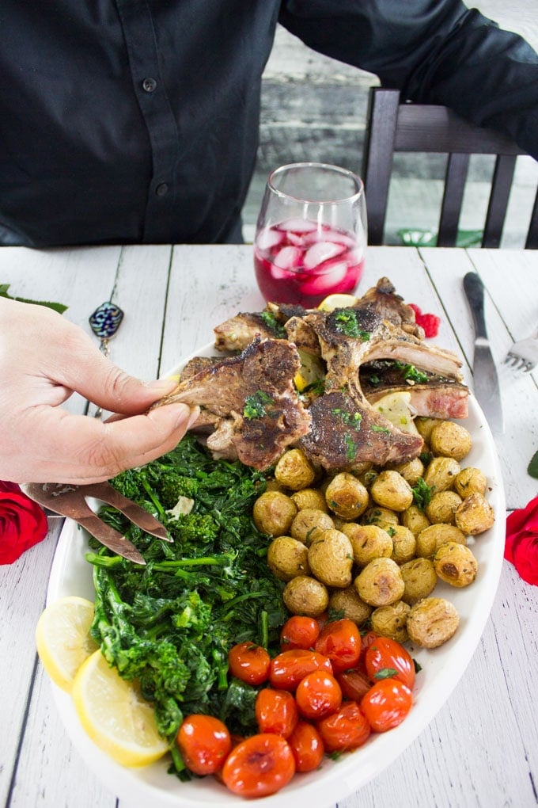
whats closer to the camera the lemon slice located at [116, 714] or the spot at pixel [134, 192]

the lemon slice located at [116, 714]

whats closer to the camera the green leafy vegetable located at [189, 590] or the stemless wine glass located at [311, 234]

the green leafy vegetable

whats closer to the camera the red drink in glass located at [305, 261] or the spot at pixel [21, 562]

the spot at pixel [21, 562]

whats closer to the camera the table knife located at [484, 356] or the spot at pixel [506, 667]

the spot at pixel [506, 667]

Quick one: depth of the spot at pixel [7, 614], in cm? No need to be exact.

about 69 centimetres

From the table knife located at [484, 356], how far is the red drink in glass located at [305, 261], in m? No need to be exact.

about 0.17 metres

